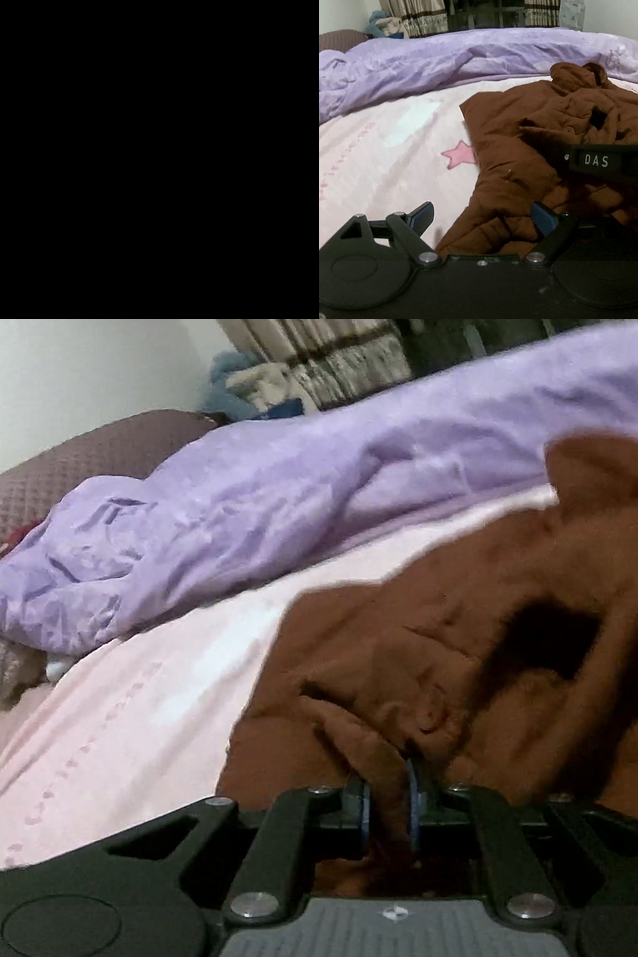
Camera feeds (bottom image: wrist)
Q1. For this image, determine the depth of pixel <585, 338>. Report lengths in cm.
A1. Around 48.5 cm.

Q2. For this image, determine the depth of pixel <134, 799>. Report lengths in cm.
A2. Around 29.7 cm.

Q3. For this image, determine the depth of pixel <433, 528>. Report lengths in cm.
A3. Around 41.2 cm.

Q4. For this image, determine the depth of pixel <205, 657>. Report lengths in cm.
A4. Around 42.2 cm.

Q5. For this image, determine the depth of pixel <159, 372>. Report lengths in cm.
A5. Around 224.4 cm.

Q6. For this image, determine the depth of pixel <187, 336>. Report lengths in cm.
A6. Around 243.3 cm.

